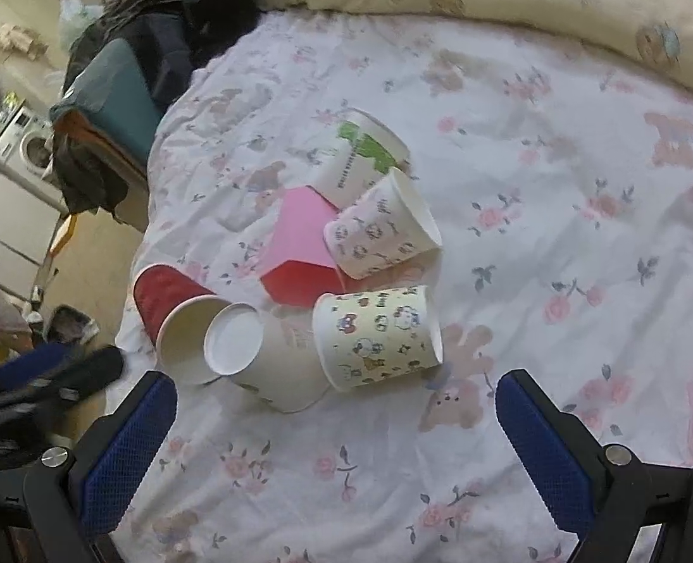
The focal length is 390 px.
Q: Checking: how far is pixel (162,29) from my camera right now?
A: about 27.4 in
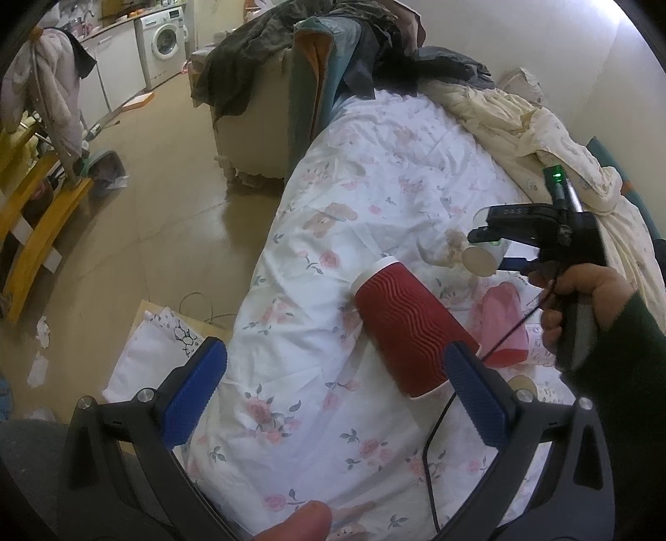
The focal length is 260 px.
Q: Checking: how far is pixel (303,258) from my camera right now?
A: about 10.8 in
